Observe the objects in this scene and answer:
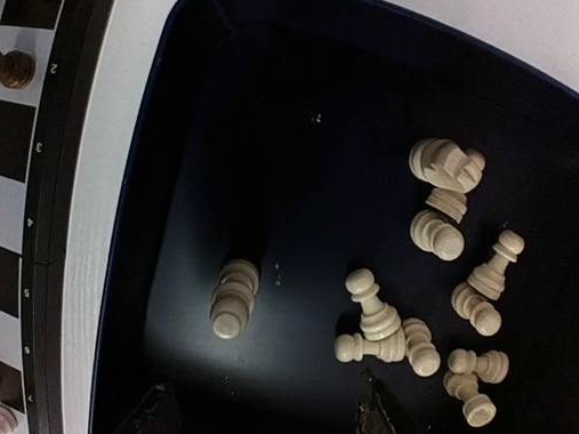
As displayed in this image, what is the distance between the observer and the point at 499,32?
5.42 inches

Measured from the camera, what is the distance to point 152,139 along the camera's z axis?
0.100 meters

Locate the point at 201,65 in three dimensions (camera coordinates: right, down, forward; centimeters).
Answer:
(-3.1, -5.4, 13.2)

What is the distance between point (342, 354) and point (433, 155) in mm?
84

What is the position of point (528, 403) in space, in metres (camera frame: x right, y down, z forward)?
(0.109, 0.085, 0.142)

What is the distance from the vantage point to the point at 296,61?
14.0 cm

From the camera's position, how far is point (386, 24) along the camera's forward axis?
95 millimetres

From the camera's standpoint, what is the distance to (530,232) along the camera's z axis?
0.502ft

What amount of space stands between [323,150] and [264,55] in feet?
0.140

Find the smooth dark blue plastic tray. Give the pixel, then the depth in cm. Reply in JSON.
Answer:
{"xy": [288, 99], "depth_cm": 14.3}

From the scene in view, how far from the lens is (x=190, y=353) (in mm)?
164

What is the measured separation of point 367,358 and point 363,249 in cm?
5.1

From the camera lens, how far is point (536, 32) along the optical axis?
0.137 metres

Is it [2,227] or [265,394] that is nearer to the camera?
[2,227]

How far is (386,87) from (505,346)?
0.431 ft

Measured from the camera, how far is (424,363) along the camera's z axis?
0.450 ft

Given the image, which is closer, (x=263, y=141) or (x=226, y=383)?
(x=263, y=141)
